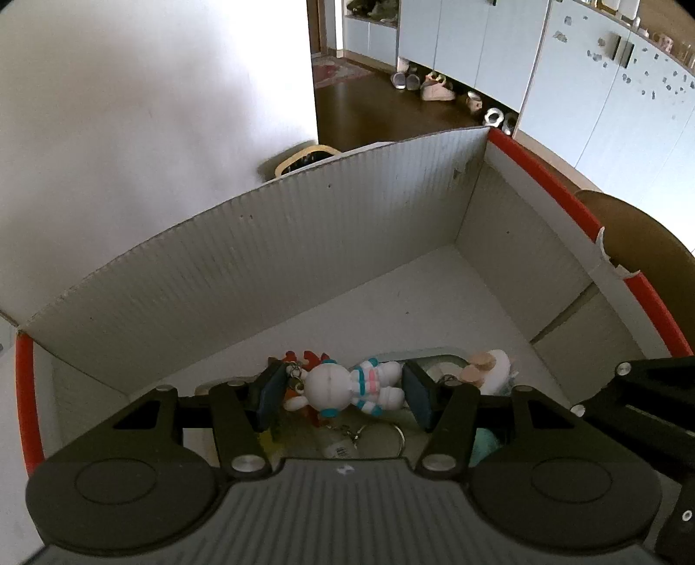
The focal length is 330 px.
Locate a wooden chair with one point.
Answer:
[639, 235]

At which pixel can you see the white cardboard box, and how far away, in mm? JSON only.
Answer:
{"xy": [304, 244], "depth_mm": 155}

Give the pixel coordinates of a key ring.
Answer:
(378, 439)

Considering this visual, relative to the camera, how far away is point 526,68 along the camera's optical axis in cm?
114.4

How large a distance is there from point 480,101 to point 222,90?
148.8cm

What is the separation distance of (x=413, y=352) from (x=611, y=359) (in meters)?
0.121

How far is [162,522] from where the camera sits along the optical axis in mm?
36

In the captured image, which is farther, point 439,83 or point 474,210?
point 439,83

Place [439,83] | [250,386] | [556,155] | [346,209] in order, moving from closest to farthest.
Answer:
1. [250,386]
2. [346,209]
3. [556,155]
4. [439,83]

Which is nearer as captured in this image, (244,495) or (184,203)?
(244,495)

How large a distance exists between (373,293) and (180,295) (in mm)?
124

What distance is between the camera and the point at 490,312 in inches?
8.16

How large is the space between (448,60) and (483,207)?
1.913 meters

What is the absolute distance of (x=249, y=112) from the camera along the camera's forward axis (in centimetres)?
81.1

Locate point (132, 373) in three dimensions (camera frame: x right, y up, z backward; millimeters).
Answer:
(-123, -49, -156)

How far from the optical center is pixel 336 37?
1953mm

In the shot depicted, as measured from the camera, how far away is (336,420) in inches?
6.57

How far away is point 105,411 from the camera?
0.135 meters

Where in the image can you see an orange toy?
(304,361)

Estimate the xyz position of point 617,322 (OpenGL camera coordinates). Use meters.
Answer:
(0.137, -0.017, -0.119)

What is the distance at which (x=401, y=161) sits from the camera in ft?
0.465
